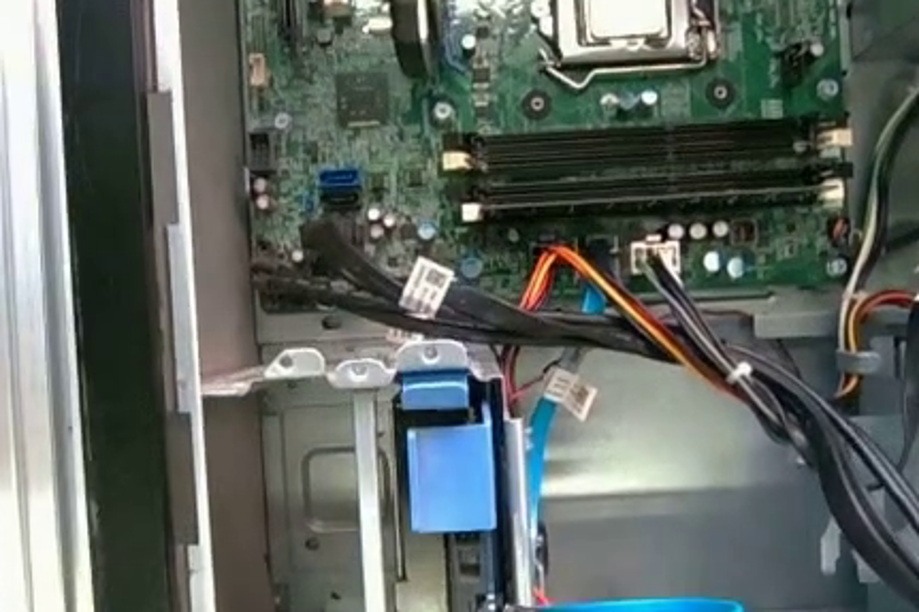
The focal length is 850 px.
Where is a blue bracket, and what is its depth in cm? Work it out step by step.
Position in the image: (448, 453)
Opposite edges: (442, 372), (457, 531)
Apparent span = sqrt((457 - 442)**2 + (531 - 372)**2) = 160 px
Physical span ~ 4.0 cm
Depth = focal length * physical span / apparent span = 850 * 4.0 / 160 = 21.2 cm
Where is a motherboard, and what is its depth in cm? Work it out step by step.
Position in the image: (534, 30)
Opposite edges: (244, 54), (841, 54)
Apparent span = 841 - 244 = 597 px
Physical span ~ 24.4 cm
Depth = focal length * physical span / apparent span = 850 * 24.4 / 597 = 34.7 cm
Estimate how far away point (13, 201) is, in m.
0.372
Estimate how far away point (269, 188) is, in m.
0.346
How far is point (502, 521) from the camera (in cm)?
21.9
